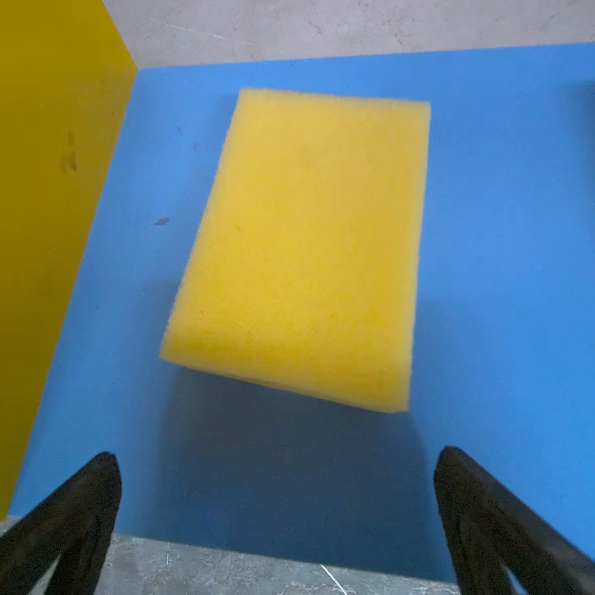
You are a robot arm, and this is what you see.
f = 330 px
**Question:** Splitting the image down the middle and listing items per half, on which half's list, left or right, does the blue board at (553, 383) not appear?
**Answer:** left

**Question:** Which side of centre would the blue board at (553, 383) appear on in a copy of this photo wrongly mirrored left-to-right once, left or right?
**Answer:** left

